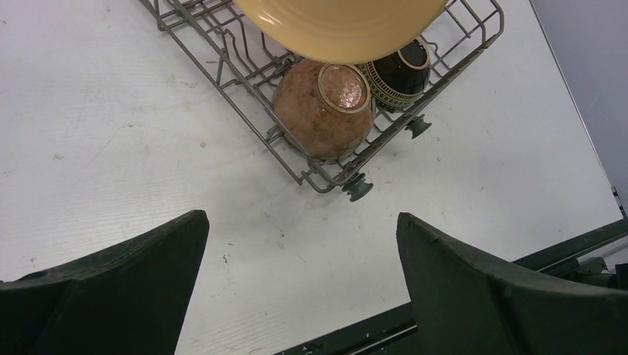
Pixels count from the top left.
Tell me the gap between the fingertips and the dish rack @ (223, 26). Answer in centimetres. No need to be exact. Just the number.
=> 36
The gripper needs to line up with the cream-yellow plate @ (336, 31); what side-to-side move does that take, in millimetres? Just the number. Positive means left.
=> -22
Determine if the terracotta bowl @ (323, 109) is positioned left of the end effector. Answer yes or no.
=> no
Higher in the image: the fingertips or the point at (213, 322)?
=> the fingertips
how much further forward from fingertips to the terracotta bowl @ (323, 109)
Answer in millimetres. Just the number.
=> 199
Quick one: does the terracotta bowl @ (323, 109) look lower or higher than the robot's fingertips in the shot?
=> higher
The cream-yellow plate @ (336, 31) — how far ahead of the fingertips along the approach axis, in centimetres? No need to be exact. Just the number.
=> 17
